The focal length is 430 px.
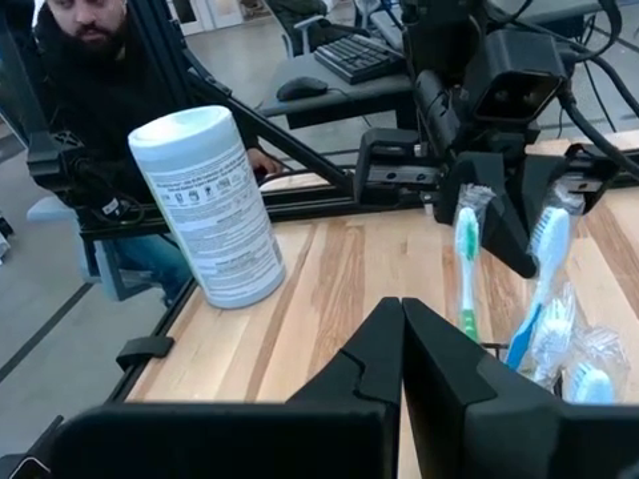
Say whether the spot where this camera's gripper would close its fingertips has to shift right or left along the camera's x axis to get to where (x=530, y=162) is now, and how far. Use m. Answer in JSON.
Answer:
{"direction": "right", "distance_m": 0.111}

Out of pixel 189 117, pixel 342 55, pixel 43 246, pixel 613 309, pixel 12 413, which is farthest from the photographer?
pixel 43 246

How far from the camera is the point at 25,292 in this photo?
2.37 metres

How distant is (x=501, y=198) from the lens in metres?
0.25

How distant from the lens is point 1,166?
3920 mm

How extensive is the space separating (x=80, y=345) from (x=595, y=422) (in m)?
2.15

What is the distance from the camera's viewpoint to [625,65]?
3.19m

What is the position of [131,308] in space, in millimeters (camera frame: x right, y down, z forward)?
(-840, 308, 2020)

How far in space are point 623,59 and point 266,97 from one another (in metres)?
3.64

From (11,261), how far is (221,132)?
2.85 m

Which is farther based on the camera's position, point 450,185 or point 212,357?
point 212,357

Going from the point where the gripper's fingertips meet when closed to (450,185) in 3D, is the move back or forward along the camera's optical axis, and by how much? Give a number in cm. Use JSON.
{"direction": "forward", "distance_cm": 15.9}

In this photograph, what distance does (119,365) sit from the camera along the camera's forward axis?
50.0 centimetres

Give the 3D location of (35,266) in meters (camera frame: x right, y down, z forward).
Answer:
(-1.602, 0.155, 2.591)

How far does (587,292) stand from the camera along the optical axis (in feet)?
1.34

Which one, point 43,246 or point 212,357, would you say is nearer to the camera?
point 212,357

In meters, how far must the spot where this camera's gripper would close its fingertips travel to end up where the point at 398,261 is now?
0.42

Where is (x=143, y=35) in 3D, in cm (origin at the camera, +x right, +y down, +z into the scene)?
(-21.5, -25.1, 55.0)

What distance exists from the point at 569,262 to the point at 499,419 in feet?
1.56

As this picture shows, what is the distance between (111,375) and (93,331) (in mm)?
341

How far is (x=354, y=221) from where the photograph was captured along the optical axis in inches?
24.64

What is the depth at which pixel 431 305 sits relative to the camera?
1.478 ft

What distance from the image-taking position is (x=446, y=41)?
0.29 metres

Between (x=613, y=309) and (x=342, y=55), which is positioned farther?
(x=342, y=55)

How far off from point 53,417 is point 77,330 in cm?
46.9

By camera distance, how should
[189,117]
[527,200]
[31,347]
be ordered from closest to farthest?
[527,200] → [189,117] → [31,347]

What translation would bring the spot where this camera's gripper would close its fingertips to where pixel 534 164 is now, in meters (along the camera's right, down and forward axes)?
(0.114, -0.066, 0.151)
